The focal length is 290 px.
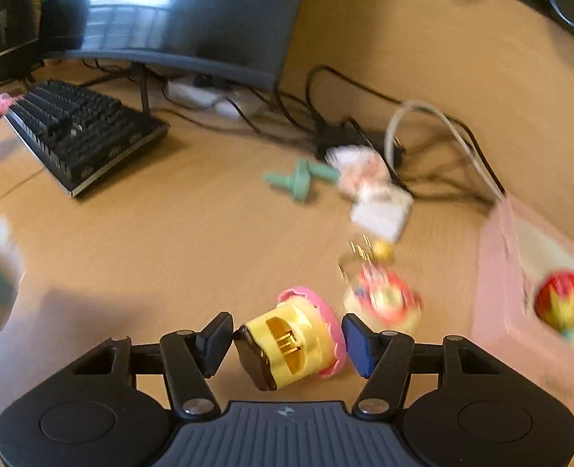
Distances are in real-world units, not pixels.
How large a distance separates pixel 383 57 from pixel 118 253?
372 mm

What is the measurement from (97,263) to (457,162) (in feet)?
1.39

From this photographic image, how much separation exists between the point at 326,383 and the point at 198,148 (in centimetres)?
29.4

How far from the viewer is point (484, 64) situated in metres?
0.26

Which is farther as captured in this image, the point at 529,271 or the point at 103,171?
the point at 529,271

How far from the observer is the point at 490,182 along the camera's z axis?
0.32 metres

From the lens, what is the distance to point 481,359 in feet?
0.23

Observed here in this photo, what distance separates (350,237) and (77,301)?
23.8cm

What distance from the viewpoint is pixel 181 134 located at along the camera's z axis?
0.37 meters

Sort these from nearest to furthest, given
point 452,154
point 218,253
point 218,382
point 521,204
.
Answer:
point 218,382, point 218,253, point 521,204, point 452,154

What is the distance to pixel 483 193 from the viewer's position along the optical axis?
1.151 ft

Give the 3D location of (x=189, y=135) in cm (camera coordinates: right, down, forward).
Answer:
(-12.7, -12.9, 36.7)

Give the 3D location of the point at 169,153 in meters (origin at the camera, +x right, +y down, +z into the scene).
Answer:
(-0.139, -0.096, 0.329)

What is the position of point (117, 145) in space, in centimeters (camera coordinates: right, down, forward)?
(-17.7, -9.4, 27.0)

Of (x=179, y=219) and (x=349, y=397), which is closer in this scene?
(x=349, y=397)

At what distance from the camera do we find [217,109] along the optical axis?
1.381 ft

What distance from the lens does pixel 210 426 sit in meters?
0.05

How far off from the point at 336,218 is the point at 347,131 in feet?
0.44

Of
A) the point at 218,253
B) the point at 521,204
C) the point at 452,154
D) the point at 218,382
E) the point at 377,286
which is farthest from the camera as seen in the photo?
the point at 452,154

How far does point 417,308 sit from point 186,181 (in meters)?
0.24

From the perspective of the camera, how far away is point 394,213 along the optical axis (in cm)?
28.5

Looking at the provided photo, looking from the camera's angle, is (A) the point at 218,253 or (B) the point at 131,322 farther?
(A) the point at 218,253

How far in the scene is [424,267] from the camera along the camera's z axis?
0.26 metres
